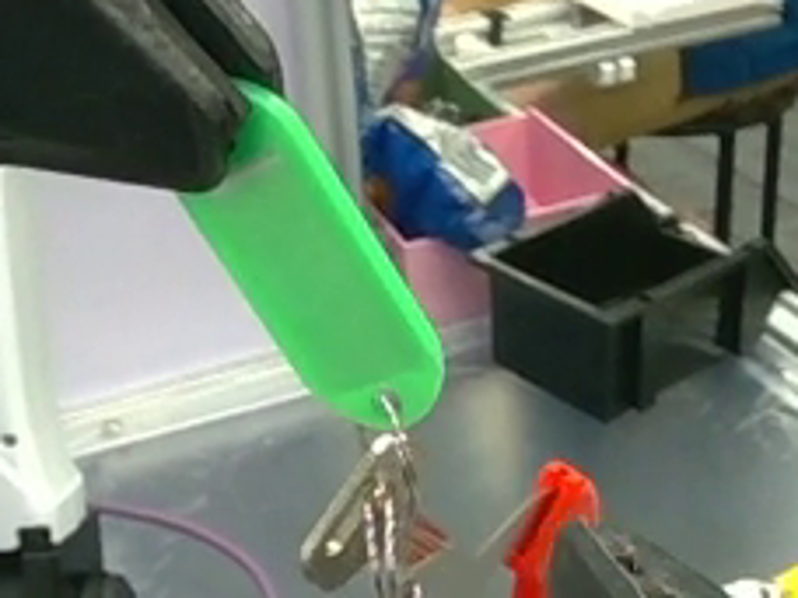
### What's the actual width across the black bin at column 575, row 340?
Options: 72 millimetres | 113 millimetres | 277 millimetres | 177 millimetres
177 millimetres

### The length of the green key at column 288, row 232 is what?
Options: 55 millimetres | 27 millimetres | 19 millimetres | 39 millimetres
39 millimetres

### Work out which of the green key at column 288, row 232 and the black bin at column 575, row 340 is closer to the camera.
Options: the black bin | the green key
the green key

